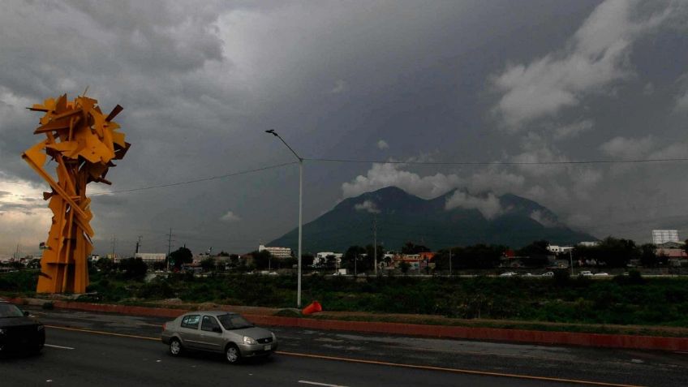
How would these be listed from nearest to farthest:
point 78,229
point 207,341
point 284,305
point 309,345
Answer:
1. point 207,341
2. point 309,345
3. point 284,305
4. point 78,229

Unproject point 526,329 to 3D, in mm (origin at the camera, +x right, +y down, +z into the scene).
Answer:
(7421, 5529, 17953)

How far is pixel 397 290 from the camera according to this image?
56469mm

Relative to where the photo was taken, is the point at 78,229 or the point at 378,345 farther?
the point at 78,229

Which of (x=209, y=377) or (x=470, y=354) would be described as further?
(x=470, y=354)

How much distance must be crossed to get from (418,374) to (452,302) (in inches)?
684

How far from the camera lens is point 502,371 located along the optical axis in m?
11.8

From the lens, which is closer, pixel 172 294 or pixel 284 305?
pixel 284 305

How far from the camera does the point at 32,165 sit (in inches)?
1449

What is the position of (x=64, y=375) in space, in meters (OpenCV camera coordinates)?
(-6.83, 4.44, 10.81)

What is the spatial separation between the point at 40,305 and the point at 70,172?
11.9 metres

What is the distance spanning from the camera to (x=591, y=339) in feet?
54.4

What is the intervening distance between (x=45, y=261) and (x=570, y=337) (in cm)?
4031

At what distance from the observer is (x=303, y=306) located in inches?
1192

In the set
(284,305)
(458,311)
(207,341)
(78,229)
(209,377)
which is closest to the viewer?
(209,377)

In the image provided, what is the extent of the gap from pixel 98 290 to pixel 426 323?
39582 millimetres

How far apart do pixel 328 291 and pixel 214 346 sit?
4691cm

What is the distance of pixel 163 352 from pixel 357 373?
263 inches

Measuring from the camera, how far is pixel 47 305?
99.0ft

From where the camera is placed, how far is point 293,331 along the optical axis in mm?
20266

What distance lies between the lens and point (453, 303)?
26703 mm

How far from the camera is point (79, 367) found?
11.7m

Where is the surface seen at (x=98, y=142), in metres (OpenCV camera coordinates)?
(-21.21, -4.42, 38.25)
